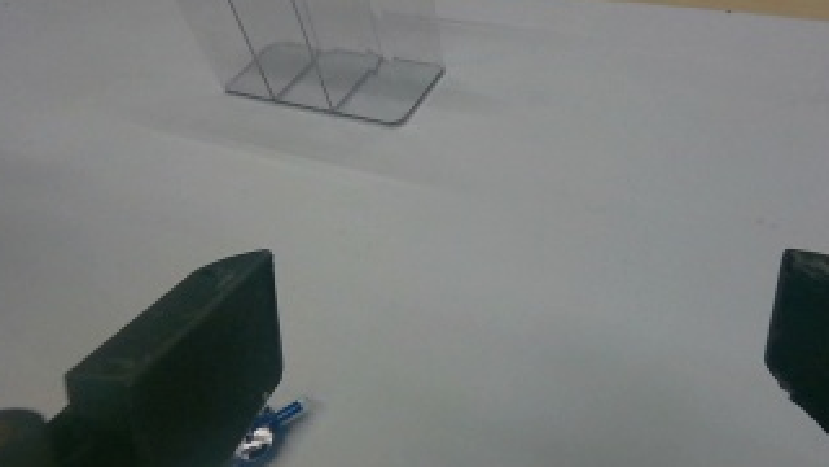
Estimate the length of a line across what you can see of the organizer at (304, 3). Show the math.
Physical span ~ 13.3 cm
Edge pixels: (193, 27), (436, 27)
Apparent span = 436 - 193 = 243 px
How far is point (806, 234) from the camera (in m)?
0.227
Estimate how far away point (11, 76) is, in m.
0.381
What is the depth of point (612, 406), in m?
0.190
